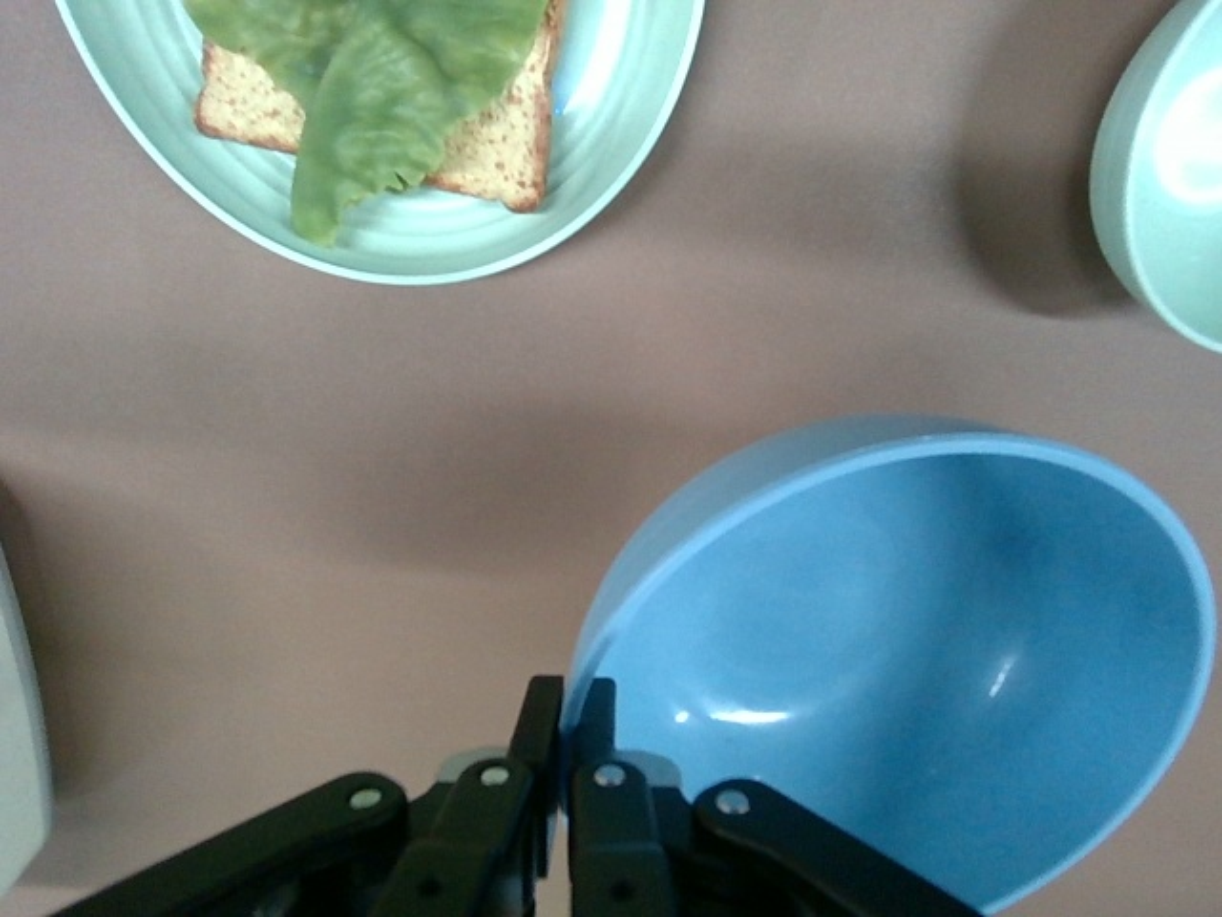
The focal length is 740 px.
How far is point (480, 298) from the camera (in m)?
0.291
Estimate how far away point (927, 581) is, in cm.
18.9
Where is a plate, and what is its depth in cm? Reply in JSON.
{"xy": [625, 52], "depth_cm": 24.7}
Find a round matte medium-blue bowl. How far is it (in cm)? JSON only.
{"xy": [930, 625], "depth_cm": 19.2}
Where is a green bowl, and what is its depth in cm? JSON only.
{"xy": [1156, 170], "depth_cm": 26.1}
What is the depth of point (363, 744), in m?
0.389
